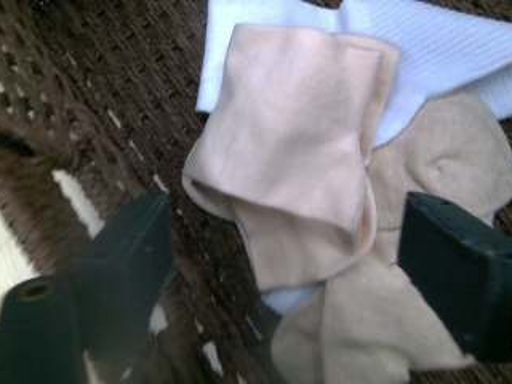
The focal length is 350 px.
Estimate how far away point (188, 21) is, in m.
0.218
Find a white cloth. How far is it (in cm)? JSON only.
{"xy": [500, 60], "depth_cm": 16.3}
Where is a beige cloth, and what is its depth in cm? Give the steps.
Position in the image: (274, 170)
Edges: (268, 288), (301, 29)
Size in pixels = √((301 − 268)² + (288 − 29)²) = 261 px
Physical size ≈ 12.6 cm
Distance from the camera = focal length × physical size ÷ size in pixels = 350 × 12.6 ÷ 261 = 16.9 cm
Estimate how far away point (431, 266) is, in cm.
8.3
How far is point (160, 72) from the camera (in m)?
0.216
